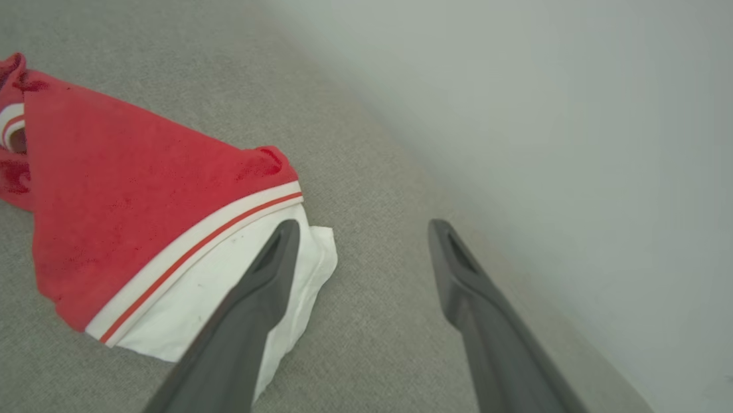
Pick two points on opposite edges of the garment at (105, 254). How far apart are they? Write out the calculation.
Actual size: about 14.2 cm
Endpoints: (78, 330), (156, 115)
Size in pixels = sqrt((156 - 78)^2 + (330 - 115)^2) = 229 px
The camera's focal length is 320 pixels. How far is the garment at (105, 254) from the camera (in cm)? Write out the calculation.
Depth = focal length * actual size / size in pixels = 320 * 14.2 / 229 = 19.8 cm
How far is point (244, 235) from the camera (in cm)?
20.8
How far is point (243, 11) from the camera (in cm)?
41.7
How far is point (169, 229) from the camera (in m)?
0.194
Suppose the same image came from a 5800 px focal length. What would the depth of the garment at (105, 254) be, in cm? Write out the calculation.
Depth = focal length * actual size / size in pixels = 5800 * 14.2 / 229 = 359.7 cm
